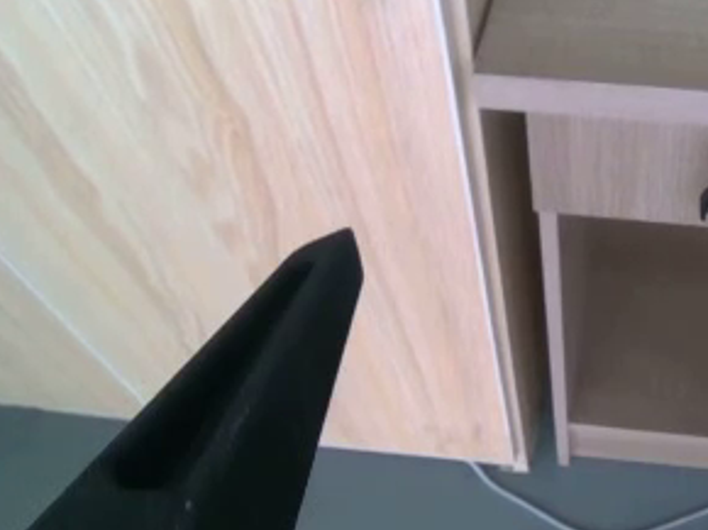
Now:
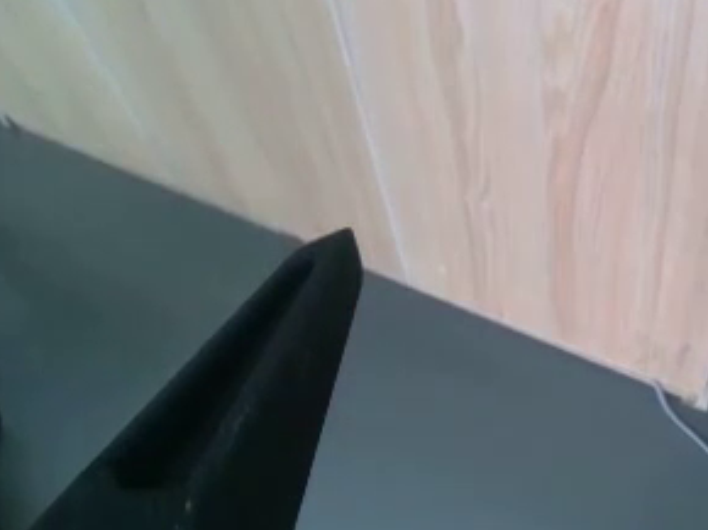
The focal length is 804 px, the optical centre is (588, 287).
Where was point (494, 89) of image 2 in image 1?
[158, 232]
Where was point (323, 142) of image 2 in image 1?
[1, 316]
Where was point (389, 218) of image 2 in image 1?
[110, 369]
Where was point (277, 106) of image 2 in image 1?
out of view
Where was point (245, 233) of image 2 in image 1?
out of view
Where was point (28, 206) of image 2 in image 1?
out of view
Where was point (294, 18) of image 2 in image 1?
out of view
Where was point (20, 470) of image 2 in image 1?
out of view
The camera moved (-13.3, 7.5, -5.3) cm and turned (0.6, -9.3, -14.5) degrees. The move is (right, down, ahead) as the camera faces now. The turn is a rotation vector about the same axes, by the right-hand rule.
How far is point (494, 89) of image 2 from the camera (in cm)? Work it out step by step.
Match in image 1: (158, 232)
Lens distortion: small
Corrected for the turn = (158, 232) rotated by (-0.6, 9.3, 14.5) degrees = (337, 161)
Disparity in x = 337 − 494 = -157 px
Pixels from centre = 337 − 588 = -251 px
Depth = (focal length × move right − pixels from centre × move ahead) / disparity = (804 × (-13.3) − (-251) × (-5.3)) / (-157) = (-10693.2 − 1330.3) / (-157) = -12023.5 / (-157) = 76.6 cm
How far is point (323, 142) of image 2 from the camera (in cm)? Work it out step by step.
Match in image 1: (1, 316)
Lens distortion: small
Corrected for the turn = (1, 316) rotated by (-0.6, 9.3, 14.5) degrees = (189, 203)
Disparity in x = 189 − 323 = -134 px
Pixels from centre = 189 − 588 = -399 px
Depth = (focal length × move right − pixels from centre × move ahead) / disparity = (804 × (-13.3) − (-399) × (-5.3)) / (-134) = (-10693.2 − 2114.7) / (-134) = -12807.9 / (-134) = 95.6 cm
